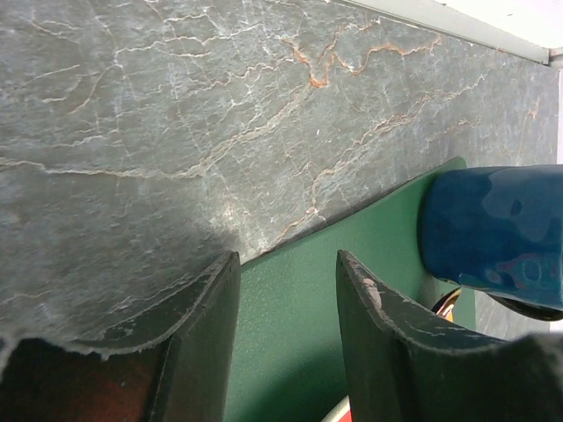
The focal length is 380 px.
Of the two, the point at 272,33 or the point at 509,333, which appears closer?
the point at 272,33

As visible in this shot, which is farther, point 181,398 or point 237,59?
point 237,59

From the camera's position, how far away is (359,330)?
9.5 cm

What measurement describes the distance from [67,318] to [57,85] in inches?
2.65

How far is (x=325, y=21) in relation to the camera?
18.3cm

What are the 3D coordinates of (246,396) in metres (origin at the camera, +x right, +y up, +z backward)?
(-0.015, -0.079, -0.161)

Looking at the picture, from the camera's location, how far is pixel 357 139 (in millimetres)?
207

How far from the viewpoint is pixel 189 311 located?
0.289 ft

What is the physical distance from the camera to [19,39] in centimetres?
10.1

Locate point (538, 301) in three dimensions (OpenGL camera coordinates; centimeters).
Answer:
(15.2, -5.3, -21.9)

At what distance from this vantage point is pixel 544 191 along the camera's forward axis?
0.209 m

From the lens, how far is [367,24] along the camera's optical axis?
0.207m

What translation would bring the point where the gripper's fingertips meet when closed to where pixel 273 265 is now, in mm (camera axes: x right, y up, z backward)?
(-6, -5, -17)

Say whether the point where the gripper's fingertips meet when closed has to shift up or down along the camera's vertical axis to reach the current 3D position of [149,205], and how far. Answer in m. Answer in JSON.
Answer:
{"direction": "up", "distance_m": 0.021}

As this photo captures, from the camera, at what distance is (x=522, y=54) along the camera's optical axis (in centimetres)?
44.1

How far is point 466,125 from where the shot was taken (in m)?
0.314

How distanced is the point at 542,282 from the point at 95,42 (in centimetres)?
24.1

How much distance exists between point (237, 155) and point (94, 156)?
54 millimetres

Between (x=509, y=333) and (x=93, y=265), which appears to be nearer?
(x=93, y=265)

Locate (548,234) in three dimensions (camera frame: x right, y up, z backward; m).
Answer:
(0.145, -0.013, -0.201)

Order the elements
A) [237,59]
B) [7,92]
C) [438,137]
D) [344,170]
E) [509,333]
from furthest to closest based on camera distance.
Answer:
[509,333]
[438,137]
[344,170]
[237,59]
[7,92]

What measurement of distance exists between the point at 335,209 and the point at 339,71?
2.78 inches

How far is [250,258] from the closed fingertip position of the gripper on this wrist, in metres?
0.019

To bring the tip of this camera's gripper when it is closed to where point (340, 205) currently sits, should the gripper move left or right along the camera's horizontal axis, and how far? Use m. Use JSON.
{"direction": "right", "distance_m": 0.030}

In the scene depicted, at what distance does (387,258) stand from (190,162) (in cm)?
14.5

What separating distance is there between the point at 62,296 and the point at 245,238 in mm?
69

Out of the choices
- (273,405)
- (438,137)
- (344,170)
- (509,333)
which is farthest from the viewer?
(509,333)
